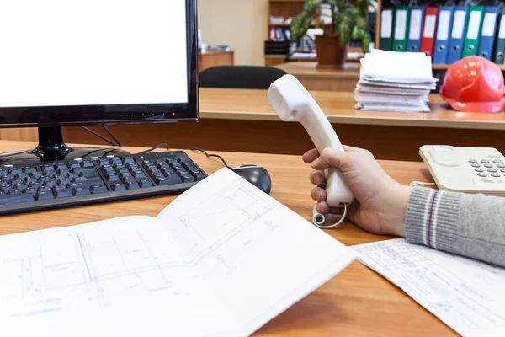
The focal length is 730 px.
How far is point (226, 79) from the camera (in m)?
3.218
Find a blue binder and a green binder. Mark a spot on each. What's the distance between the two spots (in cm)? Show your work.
Blue binder: pixel (457, 34), depth ≈ 365.5 cm
Green binder: pixel (473, 30), depth ≈ 361.6 cm
Offset in the image plane ≈ 6.9 cm
Depth offset = 365.5 - 361.6 = 3.9 cm
Straight-line distance = √(offset in the image plane² + depth offset²) = √(6.9² + 3.9²) = 7.9 cm
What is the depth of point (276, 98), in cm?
138.9
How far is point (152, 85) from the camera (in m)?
1.637
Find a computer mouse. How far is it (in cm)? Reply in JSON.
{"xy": [255, 176], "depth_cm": 148.1}
